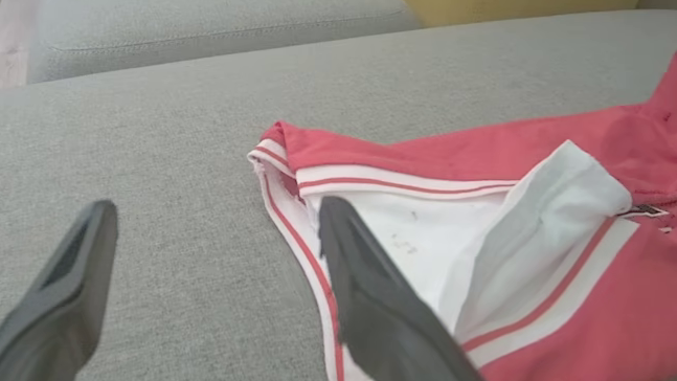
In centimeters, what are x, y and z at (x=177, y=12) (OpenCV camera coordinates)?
(-21.1, -23.8, 64.3)

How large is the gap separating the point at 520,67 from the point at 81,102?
367 mm

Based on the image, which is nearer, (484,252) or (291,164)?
(484,252)

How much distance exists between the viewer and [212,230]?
0.889 ft

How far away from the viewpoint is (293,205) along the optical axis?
0.29 meters

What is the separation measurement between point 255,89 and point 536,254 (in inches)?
9.32

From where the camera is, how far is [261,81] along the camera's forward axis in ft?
1.38

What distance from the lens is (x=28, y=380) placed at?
0.200 feet

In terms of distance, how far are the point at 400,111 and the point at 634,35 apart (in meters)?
0.32

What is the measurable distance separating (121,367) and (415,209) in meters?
0.16

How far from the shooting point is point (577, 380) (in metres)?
0.23

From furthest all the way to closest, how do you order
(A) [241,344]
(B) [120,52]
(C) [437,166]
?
(B) [120,52], (C) [437,166], (A) [241,344]

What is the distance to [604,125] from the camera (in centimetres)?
34.9

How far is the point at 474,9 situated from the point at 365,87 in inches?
15.45

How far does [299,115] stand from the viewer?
0.37 m

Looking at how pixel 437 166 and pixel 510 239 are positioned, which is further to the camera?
pixel 437 166

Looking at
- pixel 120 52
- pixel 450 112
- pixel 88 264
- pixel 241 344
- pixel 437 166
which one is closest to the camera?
pixel 88 264

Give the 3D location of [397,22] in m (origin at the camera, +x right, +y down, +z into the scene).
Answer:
(0.084, -0.243, 0.760)

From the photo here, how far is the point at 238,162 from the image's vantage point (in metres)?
0.32

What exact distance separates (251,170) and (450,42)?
284mm

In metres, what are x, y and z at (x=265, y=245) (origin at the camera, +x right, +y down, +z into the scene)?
(-0.038, 0.028, 0.268)

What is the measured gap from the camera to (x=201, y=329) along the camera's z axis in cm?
22.7

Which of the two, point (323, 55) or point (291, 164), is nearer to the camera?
point (291, 164)
